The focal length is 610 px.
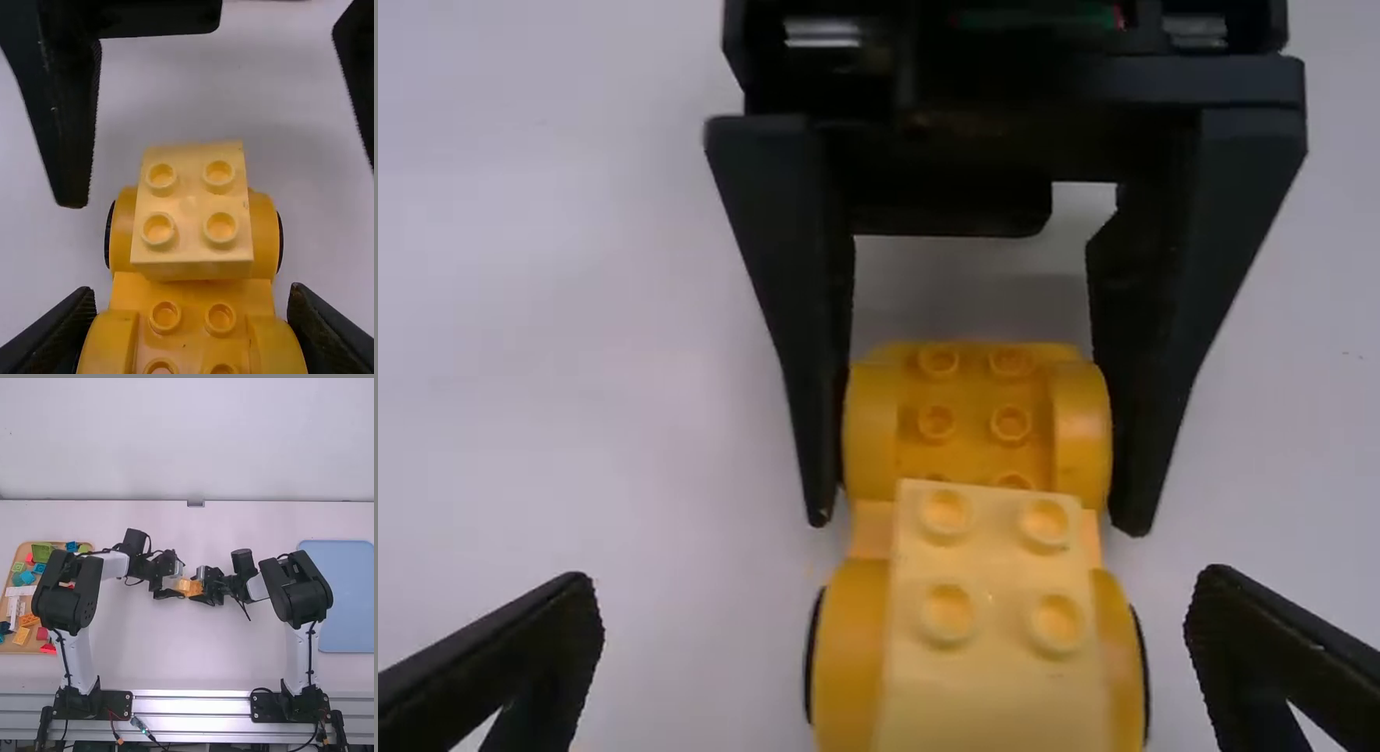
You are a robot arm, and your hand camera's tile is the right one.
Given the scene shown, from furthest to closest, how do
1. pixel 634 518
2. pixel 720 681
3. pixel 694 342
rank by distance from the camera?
1. pixel 694 342
2. pixel 634 518
3. pixel 720 681

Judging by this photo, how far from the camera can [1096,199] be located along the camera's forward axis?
19.8 cm

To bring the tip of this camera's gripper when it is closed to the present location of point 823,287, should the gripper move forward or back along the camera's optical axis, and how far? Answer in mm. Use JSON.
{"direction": "forward", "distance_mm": 19}

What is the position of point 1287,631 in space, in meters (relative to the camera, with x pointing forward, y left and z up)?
(0.072, -0.047, -0.030)

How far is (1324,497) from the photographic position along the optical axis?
144 millimetres

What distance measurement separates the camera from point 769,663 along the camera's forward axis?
5.30 inches

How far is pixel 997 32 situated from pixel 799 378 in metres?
0.071

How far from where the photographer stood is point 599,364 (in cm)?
17.9

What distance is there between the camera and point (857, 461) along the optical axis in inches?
5.12

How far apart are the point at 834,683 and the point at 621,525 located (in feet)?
0.254

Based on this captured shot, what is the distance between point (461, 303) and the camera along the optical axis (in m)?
0.196

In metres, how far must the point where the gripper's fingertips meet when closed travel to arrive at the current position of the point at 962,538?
0.016

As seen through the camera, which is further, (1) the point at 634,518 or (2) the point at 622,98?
(2) the point at 622,98

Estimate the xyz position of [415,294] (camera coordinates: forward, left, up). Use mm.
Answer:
(200, 158, 29)

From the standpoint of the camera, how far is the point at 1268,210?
10.4 cm

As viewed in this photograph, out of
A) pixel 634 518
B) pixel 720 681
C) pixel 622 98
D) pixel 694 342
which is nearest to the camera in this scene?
pixel 720 681

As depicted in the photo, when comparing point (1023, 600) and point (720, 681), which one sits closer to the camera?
point (1023, 600)

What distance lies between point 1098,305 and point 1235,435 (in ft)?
0.158

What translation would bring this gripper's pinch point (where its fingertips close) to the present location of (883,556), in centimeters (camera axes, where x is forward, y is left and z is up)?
(3.2, 0.2, -0.2)

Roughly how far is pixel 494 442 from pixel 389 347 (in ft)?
0.190

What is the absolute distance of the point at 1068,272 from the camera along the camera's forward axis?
184 millimetres

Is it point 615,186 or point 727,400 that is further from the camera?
point 615,186

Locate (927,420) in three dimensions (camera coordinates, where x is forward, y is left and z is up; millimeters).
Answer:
(134, -7, -8)

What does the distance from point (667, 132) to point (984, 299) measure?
143 mm

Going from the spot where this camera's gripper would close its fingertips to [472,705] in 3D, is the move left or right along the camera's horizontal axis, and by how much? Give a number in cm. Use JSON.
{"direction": "left", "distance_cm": 4.7}

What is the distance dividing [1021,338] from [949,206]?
4.4 cm

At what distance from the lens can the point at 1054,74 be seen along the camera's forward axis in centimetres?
10.2
